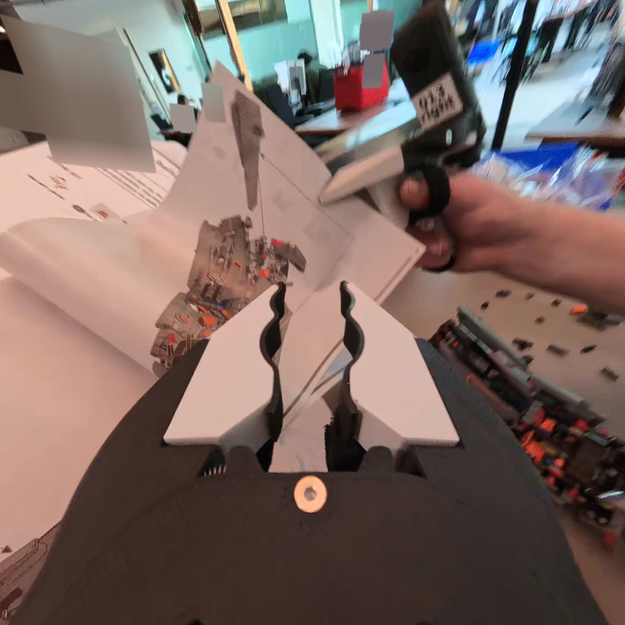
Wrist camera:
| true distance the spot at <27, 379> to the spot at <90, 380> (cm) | 2.7 |
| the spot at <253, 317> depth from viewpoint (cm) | 10.4 |
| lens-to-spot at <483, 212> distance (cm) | 21.1 |
